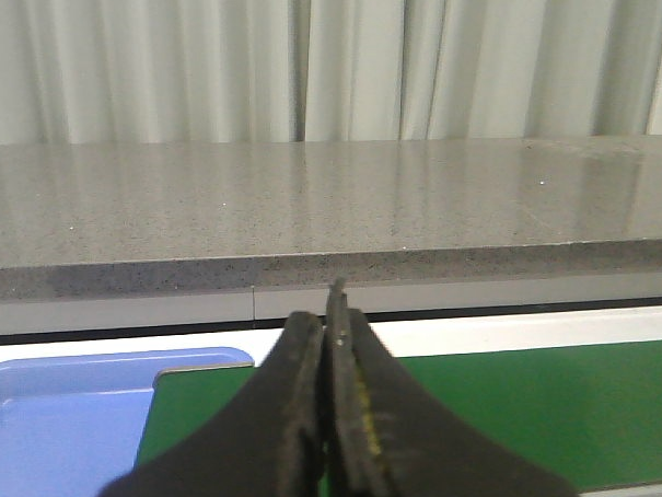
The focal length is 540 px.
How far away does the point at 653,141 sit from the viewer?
1165mm

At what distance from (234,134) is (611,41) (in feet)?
2.604

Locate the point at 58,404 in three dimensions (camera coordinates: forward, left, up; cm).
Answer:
(48.7, 24.1, -13.8)

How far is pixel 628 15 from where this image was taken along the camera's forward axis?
42.89 inches

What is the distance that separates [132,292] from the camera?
1.886 feet

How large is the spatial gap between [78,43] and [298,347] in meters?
1.036

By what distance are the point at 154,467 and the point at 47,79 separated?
1.081 meters

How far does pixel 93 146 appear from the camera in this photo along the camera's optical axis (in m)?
0.999

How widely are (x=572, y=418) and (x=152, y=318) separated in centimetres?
42.1

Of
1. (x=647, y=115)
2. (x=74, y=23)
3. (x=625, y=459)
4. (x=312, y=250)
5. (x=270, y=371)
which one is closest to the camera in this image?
(x=270, y=371)

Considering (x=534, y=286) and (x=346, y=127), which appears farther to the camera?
(x=346, y=127)

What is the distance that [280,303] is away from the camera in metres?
0.612

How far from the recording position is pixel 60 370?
492 millimetres

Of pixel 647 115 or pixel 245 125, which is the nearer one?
pixel 245 125

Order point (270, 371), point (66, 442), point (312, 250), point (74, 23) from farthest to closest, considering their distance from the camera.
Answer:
point (74, 23), point (312, 250), point (66, 442), point (270, 371)

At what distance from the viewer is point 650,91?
117.2 cm

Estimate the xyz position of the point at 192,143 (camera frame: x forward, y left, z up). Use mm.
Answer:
(1038, 270, 203)

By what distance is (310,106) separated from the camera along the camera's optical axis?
1043 millimetres

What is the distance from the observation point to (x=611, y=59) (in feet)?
3.700

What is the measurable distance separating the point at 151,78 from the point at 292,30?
0.278 m

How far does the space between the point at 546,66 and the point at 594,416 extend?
34.50 inches

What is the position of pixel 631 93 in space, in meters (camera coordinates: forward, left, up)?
(1.173, -0.651, 0.336)

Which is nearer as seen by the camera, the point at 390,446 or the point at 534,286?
the point at 390,446
